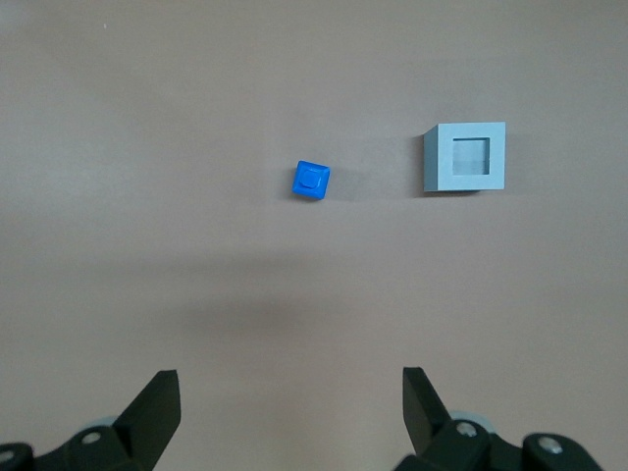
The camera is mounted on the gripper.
how far is it the point at [582, 387] to the point at [509, 101]
1. 47.5 cm
2. 76.7 cm
1. 47.5 cm
In this picture, how far from the camera is the point at [509, 101]?
1. 58.0 cm
2. 81.4 cm
1. 58.0 cm
How much distance lies between the point at [439, 194] and the point at [513, 331], point to point?
1. 51.8 cm
2. 25.3 cm
2. 25.3 cm
